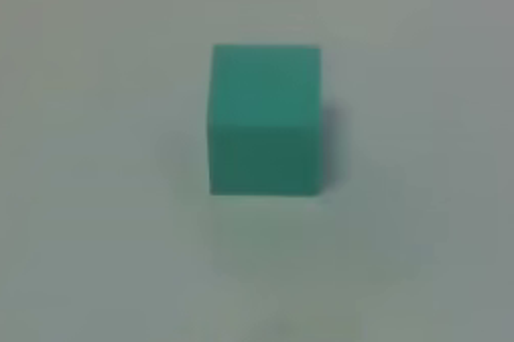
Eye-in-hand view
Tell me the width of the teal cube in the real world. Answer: 41 millimetres
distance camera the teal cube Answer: 432 millimetres
